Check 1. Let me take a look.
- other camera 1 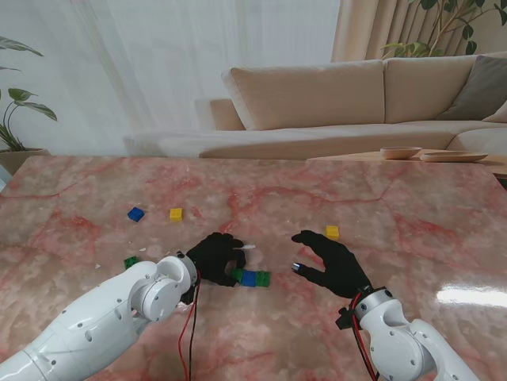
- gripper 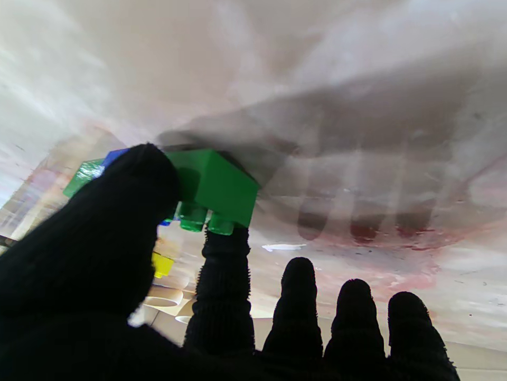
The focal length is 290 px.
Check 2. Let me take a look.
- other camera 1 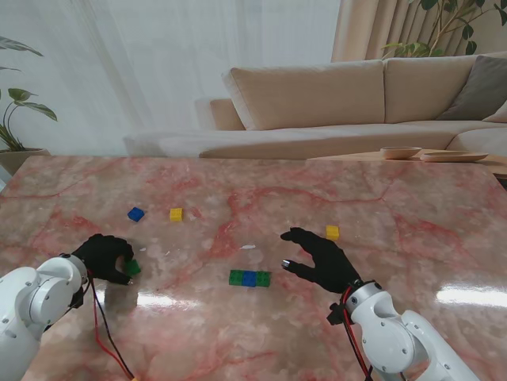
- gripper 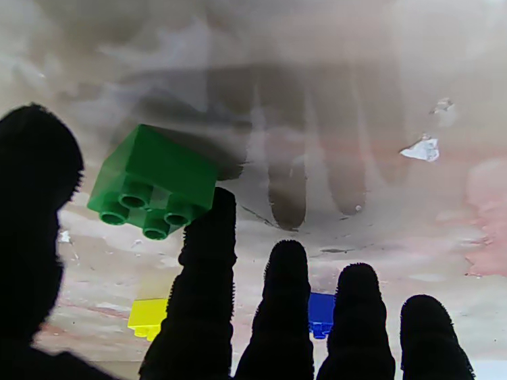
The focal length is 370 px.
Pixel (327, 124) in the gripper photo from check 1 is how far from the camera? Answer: 8.2 cm
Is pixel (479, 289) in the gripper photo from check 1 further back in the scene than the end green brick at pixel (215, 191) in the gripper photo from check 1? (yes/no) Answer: yes
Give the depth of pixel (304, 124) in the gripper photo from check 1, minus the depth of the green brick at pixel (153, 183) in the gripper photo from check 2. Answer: -3.2 cm
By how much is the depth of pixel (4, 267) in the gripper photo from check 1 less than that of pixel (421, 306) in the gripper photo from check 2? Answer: 8.3 cm
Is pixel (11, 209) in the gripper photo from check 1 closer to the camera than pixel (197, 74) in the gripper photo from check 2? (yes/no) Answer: no
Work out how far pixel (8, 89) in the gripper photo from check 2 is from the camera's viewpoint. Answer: 11.2 cm
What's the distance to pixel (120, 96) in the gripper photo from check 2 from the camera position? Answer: 11.3 cm
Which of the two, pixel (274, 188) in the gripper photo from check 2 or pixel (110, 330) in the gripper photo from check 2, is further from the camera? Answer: pixel (110, 330) in the gripper photo from check 2
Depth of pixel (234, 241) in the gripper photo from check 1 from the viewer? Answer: 12.6 cm
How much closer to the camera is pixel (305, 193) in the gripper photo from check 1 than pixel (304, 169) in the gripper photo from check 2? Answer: 2.1 cm
